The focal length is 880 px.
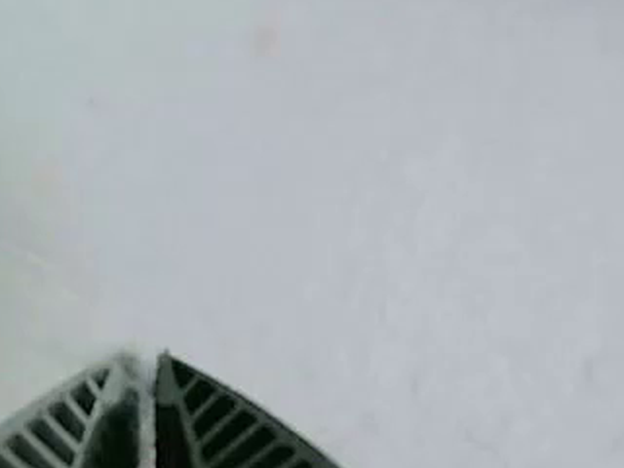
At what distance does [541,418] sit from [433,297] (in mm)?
56

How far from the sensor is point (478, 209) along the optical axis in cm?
36.9

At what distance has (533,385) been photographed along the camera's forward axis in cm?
34.2

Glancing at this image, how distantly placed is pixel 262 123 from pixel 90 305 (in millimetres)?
107

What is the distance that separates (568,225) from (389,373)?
0.094 meters

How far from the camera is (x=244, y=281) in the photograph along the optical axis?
351 mm

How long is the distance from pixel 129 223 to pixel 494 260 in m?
0.145

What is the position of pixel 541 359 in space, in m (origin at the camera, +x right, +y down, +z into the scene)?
(0.082, 0.046, 0.346)

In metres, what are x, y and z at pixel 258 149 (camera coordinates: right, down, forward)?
(-0.022, -0.036, 0.375)

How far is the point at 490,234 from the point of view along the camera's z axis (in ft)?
1.196

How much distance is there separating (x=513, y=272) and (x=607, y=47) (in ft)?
0.372

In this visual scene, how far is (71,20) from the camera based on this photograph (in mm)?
397

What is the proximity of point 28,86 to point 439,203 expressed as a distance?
0.608 feet

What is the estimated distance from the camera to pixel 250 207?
36.4 cm

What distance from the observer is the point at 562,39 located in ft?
1.320

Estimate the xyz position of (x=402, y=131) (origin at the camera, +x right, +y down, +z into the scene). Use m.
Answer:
(0.037, -0.043, 0.381)

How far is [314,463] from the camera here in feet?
0.342

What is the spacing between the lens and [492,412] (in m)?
0.337
